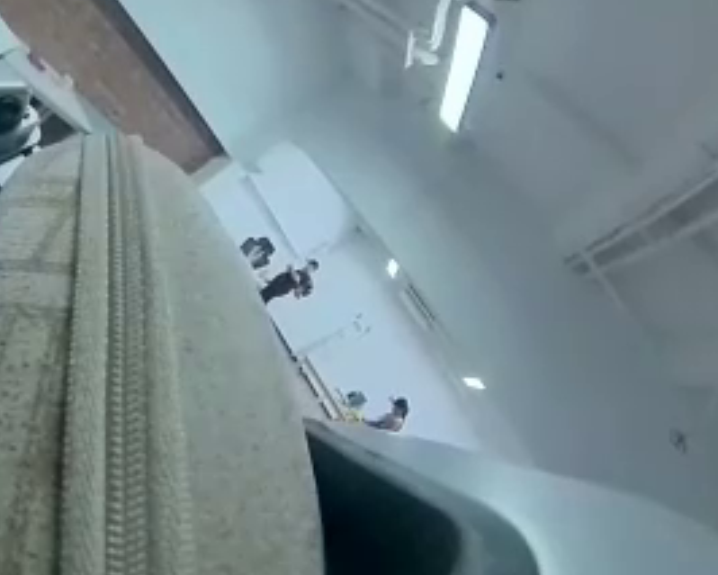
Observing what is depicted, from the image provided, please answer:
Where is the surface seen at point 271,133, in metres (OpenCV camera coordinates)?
(-1.043, -2.020, 5.146)

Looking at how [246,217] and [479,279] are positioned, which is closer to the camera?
[479,279]

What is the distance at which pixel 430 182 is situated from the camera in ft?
16.461

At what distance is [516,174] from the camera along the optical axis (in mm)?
4686

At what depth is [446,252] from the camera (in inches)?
194.51

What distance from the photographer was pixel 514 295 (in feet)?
15.991

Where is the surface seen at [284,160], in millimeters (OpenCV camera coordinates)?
(-938, -1740, 5510)

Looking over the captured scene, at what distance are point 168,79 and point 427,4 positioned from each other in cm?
245.9

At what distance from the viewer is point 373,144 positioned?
16.715 ft

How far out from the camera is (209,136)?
14.987 feet

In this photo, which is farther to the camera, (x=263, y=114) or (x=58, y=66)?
(x=263, y=114)

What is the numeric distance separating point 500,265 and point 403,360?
5.793m

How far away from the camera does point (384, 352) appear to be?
10403mm

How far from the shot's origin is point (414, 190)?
5024mm

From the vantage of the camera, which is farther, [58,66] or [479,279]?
[479,279]

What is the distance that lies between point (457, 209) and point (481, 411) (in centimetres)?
623.1

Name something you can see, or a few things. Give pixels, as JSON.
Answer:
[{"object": "pouch", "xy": [120, 516]}]

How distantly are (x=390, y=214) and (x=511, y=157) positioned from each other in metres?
1.452
